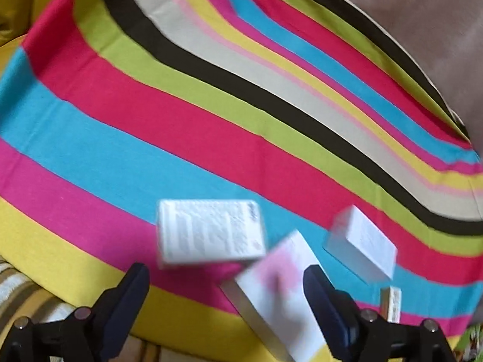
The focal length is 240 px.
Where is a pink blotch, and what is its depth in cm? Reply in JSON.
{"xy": [279, 271], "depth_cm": 15.7}
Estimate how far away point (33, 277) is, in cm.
12.6
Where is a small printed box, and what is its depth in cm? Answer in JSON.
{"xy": [209, 231], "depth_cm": 14.4}
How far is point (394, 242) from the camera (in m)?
0.273
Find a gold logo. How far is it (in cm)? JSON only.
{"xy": [391, 303], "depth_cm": 21.2}
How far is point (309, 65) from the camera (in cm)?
36.5
